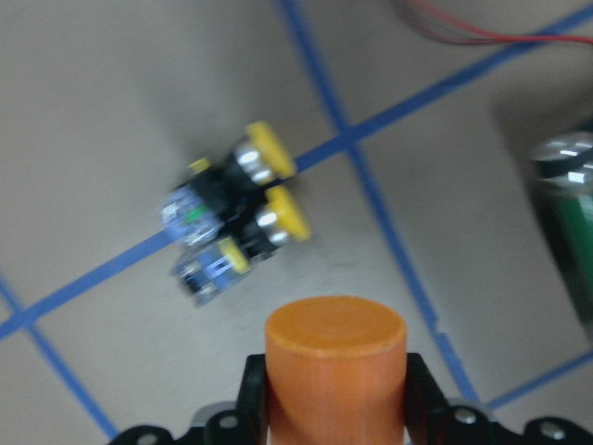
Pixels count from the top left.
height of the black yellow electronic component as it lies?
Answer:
4.2 centimeters
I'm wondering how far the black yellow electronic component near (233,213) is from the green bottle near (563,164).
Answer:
20.2 centimeters
